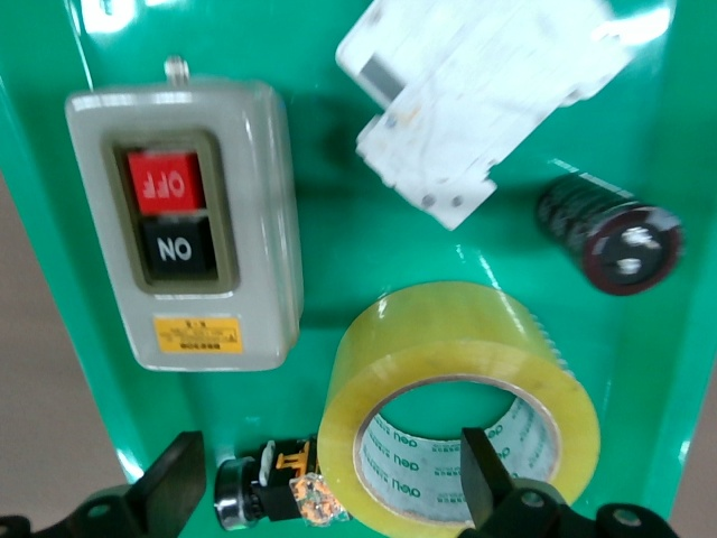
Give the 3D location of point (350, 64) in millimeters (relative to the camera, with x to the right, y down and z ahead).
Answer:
(-4, -62, 128)

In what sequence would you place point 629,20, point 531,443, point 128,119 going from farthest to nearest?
point 531,443 → point 629,20 → point 128,119

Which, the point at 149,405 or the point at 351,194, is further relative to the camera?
the point at 149,405

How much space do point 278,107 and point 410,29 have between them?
0.172 ft

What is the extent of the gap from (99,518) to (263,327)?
69 mm

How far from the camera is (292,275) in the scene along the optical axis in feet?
0.55

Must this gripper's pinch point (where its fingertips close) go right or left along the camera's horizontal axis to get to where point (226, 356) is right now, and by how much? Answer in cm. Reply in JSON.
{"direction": "left", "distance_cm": 3.8}

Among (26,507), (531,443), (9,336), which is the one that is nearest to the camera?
(531,443)

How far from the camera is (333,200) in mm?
180

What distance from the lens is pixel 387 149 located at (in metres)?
0.14

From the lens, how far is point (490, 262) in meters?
0.19

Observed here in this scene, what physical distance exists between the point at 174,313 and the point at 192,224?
34 mm

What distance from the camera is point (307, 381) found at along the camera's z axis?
8.63 inches

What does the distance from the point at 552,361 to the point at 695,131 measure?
0.09m

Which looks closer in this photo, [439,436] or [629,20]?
[629,20]

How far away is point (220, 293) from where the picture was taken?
143 millimetres

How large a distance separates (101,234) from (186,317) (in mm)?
37

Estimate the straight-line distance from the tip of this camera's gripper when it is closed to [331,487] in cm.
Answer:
3.4

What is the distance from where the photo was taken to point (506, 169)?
172 millimetres

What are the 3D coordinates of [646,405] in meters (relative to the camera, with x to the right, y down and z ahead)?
(0.127, 0.058, 0.191)

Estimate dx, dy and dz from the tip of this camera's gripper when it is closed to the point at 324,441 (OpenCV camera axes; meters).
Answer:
(-0.005, 0.004, 0.008)

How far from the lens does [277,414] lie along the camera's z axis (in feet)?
0.75

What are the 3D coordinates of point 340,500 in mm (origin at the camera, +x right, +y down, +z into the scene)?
(-10, 98, 186)

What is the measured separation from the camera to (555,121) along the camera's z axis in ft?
0.54

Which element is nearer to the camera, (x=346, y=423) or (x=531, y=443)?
(x=346, y=423)

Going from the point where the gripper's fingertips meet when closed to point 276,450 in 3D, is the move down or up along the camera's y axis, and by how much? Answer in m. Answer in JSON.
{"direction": "down", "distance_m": 0.032}
